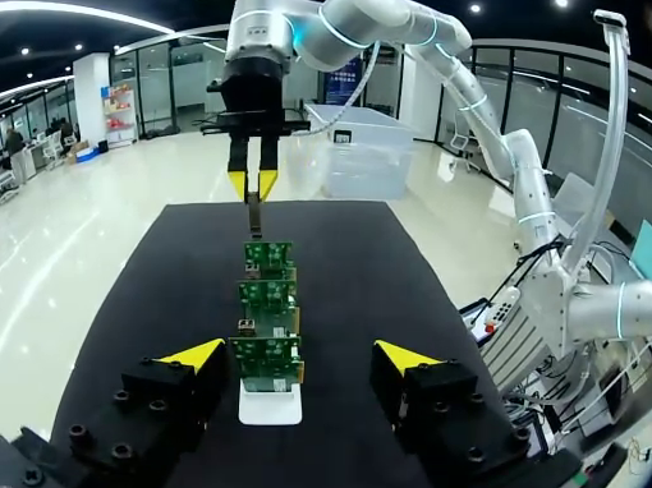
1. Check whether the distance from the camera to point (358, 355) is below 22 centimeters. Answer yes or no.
No.
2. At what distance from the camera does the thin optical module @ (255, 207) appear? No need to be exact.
Depth: 31 centimeters.
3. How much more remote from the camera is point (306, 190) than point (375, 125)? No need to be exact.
That's about 46 centimeters.
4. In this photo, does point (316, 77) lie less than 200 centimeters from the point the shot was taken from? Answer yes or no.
No.
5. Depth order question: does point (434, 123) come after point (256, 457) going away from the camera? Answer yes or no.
Yes.
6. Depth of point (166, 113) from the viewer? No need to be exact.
Looks like 453 centimeters.
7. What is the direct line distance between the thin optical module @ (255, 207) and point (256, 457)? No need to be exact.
~31 centimeters
